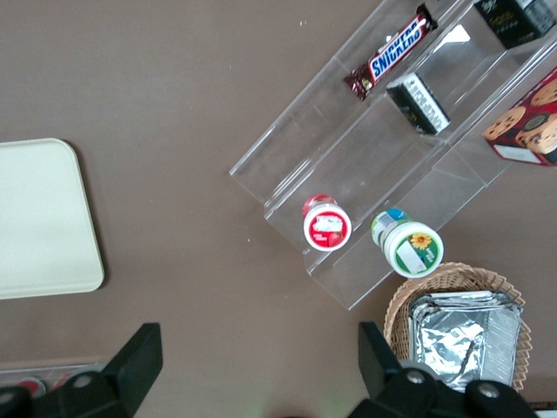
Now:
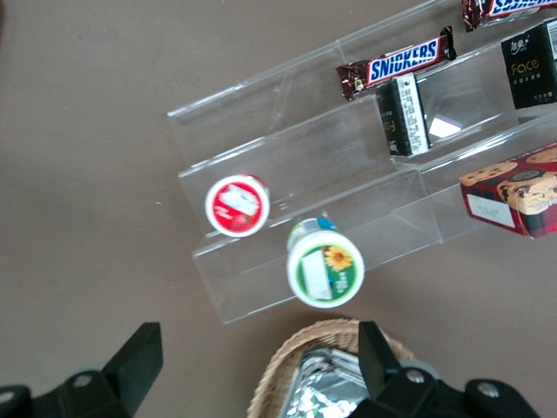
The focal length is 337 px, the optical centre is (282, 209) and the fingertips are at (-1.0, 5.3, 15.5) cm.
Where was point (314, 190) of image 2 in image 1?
[369, 186]
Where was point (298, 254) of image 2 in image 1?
[392, 249]
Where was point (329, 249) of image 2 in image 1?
[412, 237]
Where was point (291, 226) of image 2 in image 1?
[369, 224]
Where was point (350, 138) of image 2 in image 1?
[380, 134]
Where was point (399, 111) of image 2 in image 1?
[414, 105]
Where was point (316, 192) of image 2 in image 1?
[372, 187]
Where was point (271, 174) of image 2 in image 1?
[331, 188]
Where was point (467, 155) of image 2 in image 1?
[482, 113]
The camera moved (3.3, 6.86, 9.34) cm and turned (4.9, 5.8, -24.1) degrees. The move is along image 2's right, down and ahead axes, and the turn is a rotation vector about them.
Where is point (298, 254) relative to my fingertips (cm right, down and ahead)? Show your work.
Same point in image 1: (392, 249)
Lens distortion: small
With the camera's turn undone = (392, 249) rotated by (-4.9, -5.8, 24.1) degrees = (327, 311)
Shift in y = 311 - 254 = 57 px
Pixels from centre = 311 - 209 = 102 px
Depth = (focal length * move down - pixels from centre * move ahead) / shift = (337 * 6.86 - 102 * 9.34) / 57 = (2311.82 - 952.68) / 57 = 1359.14 / 57 = 23.8 cm
Right of the camera = (x - centre x) * depth / focal length = (298 - 282) * 23.8 / 337 = 1.1 cm
Down from the camera = (y - centre y) * depth / focal length = (254 - 209) * 23.8 / 337 = 3.2 cm
Offset = (right, down, depth) - fingertips = (1.1, 3.2, 23.8) - (-1.0, 5.3, 15.5) = (2.1, -2.1, 8.3) cm
Would closing now pinch that exact spot? no
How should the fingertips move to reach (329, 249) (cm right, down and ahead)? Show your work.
Same point in image 1: (412, 237)
Lens distortion: small
With the camera's turn undone = (412, 237) rotated by (-4.9, -5.8, 24.1) degrees = (349, 307)
Shift in y = 307 - 249 = 58 px
Pixels from centre = 307 - 209 = 98 px
Depth = (focal length * move down - pixels from centre * move ahead) / shift = (337 * 6.86 - 98 * 9.34) / 58 = (2311.82 - 915.32) / 58 = 1396.5 / 58 = 24.1 cm
Right of the camera = (x - centre x) * depth / focal length = (329 - 282) * 24.1 / 337 = 3.4 cm
Down from the camera = (y - centre y) * depth / focal length = (249 - 209) * 24.1 / 337 = 2.9 cm
Offset = (right, down, depth) - fingertips = (3.4, 2.9, 24.1) - (-1.0, 5.3, 15.5) = (4.4, -2.4, 8.6) cm
Would closing now pinch that exact spot? no
